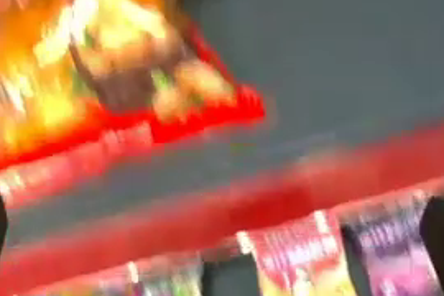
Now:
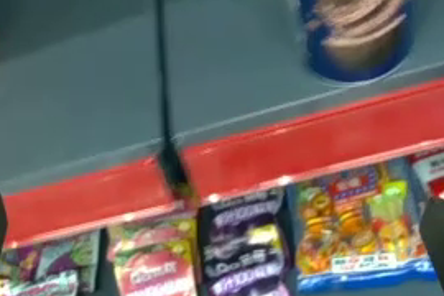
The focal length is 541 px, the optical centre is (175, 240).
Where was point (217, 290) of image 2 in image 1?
[369, 244]
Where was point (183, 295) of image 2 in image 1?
[331, 253]
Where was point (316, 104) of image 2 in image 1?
out of view
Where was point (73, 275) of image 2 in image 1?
hidden
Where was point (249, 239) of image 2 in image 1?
hidden
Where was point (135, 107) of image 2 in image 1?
out of view
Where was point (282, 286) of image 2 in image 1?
hidden
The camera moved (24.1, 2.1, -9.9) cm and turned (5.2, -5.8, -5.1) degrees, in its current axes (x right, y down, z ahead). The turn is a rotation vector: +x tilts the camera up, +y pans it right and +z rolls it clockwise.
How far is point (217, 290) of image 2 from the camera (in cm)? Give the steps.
Same point in image 1: (369, 244)
Lens distortion: small
Corrected for the turn = (369, 244) rotated by (-5.2, 5.8, 5.1) degrees = (431, 315)
Shift in x = 431 - 217 = 214 px
Pixels from centre = 431 - 175 = 256 px
Depth = (focal length * move right - pixels from centre * move ahead) / shift = (541 * 24.1 - 256 * (-9.9)) / 214 = (13038.1 - (-2534.4)) / 214 = 15572.5 / 214 = 72.8 cm
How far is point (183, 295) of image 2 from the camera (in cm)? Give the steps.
Same point in image 1: (331, 253)
Lens distortion: small
Corrected for the turn = (331, 253) rotated by (-5.2, 5.8, 5.1) degrees = (390, 321)
Shift in x = 390 - 183 = 207 px
Pixels from centre = 390 - 175 = 215 px
Depth = (focal length * move right - pixels from centre * move ahead) / shift = (541 * 24.1 - 215 * (-9.9)) / 207 = (13038.1 - (-2128.5)) / 207 = 15166.6 / 207 = 73.3 cm
